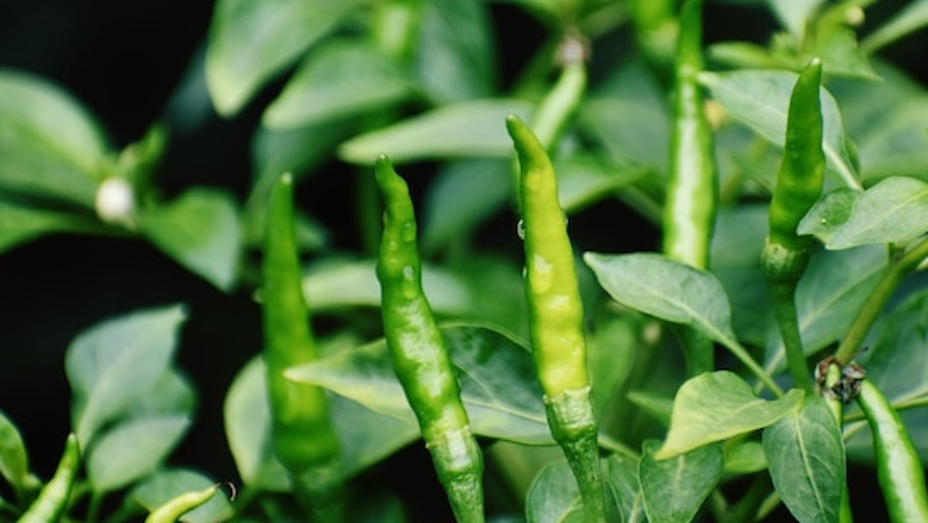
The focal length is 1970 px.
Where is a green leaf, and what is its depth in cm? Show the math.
Location: (477, 376)
Endpoints: (290, 369), (538, 393)
Span in the image = √((538 − 290)² + (393 − 369)²) = 249 px
Physical span ≈ 4.1 cm
Depth = focal length × physical span ÷ span in the image = 1970 × 4.1 ÷ 249 = 32.4 cm
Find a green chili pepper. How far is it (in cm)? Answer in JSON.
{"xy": [430, 374], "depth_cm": 30.9}
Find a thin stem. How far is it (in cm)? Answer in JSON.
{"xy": [896, 279], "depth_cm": 31.5}
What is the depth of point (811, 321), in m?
0.350
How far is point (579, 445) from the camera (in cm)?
30.2
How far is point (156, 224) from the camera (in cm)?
41.6
